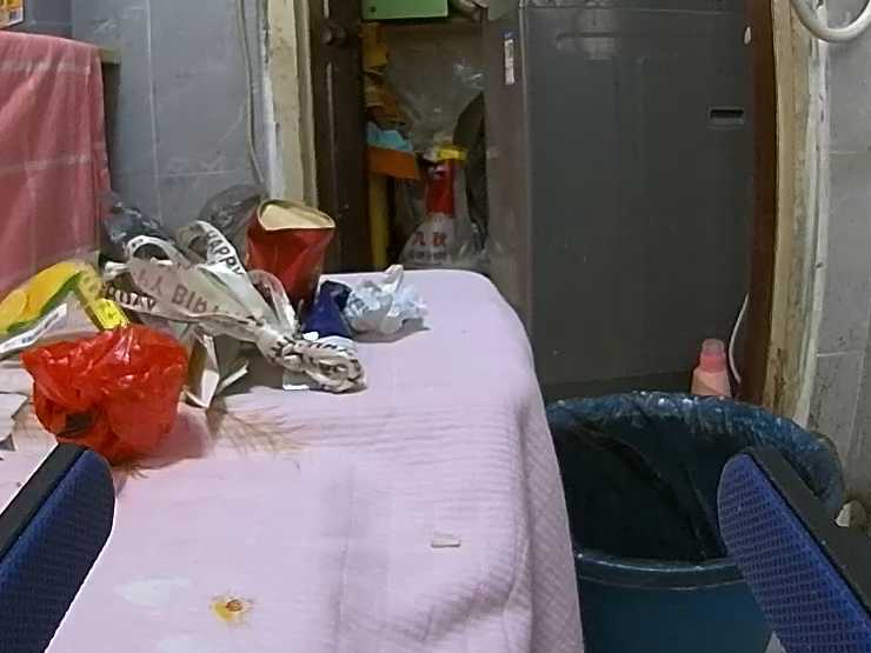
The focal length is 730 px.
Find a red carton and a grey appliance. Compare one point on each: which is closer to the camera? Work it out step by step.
Red carton: at (288, 246), depth ≈ 43.8 cm
Grey appliance: at (622, 161), depth ≈ 126.9 cm
Depths: 43.8 < 126.9
Closer: red carton
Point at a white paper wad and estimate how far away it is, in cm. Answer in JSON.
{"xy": [386, 305], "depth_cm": 45.0}
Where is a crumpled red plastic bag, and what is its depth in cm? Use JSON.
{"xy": [110, 387], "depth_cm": 29.2}
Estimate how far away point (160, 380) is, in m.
0.307
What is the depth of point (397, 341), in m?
0.452
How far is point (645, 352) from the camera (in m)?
1.334
